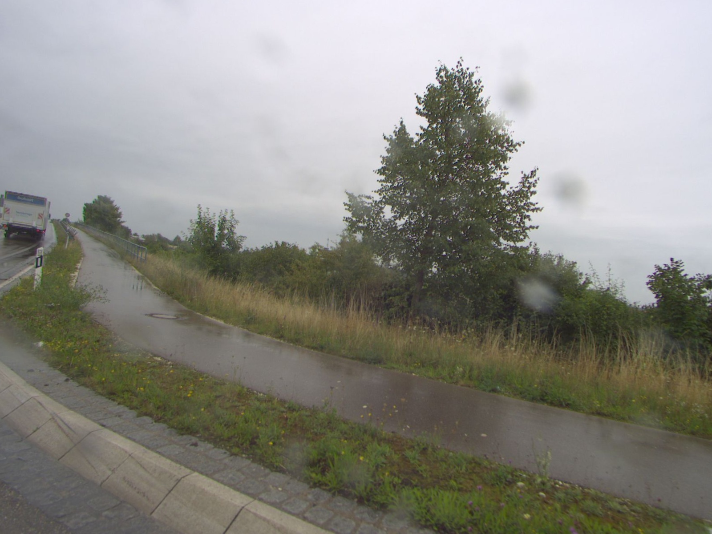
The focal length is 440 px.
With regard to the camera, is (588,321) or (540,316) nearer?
(588,321)

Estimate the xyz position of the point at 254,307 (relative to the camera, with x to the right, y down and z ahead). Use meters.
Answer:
(-2.24, 0.87, 9.86)

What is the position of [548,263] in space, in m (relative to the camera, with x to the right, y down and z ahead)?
(6.20, -0.11, 13.92)

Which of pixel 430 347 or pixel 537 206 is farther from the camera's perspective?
pixel 537 206

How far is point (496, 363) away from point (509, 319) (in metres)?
6.98

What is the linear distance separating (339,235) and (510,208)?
8.15 m

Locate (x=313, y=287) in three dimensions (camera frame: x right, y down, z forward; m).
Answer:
(-1.55, 0.72, 16.33)

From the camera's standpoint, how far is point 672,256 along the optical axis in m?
10.1

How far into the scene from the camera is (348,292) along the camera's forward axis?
14423 mm

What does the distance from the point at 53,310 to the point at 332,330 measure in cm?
497

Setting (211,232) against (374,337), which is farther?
(211,232)

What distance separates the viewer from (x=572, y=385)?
6.26m

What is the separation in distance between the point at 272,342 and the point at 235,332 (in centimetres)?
69

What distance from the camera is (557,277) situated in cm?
1203

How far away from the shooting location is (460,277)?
927 centimetres

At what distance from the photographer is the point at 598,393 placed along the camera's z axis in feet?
20.0

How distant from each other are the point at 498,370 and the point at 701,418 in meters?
2.51

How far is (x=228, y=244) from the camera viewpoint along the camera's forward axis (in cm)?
2310

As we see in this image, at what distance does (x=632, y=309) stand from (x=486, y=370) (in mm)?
6631

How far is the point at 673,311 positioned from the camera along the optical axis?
9608 mm

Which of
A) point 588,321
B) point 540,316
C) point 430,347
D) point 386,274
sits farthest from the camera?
point 386,274

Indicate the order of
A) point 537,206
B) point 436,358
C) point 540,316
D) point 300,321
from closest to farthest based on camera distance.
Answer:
point 436,358 < point 300,321 < point 537,206 < point 540,316

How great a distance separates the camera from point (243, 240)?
76.7ft
